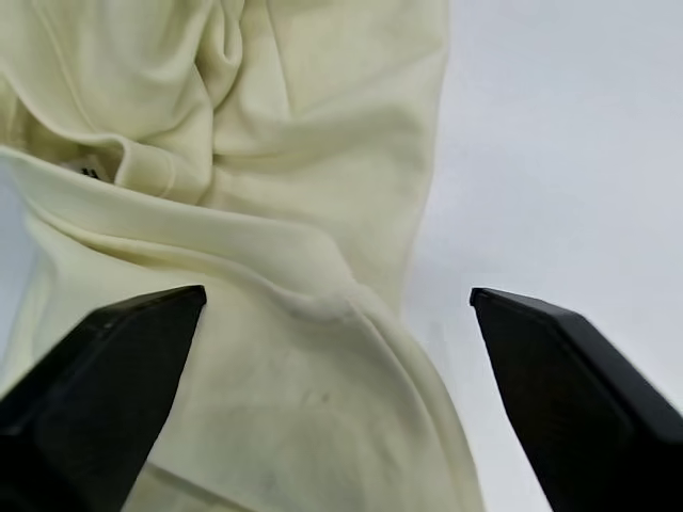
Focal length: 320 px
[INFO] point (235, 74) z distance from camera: 11.4cm
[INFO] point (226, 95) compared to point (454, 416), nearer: point (454, 416)
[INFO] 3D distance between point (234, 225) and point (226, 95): 5.1cm
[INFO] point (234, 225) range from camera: 10.1cm
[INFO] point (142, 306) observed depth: 7.2cm
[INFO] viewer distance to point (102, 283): 9.9cm
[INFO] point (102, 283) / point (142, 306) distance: 3.9cm
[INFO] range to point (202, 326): 9.9cm
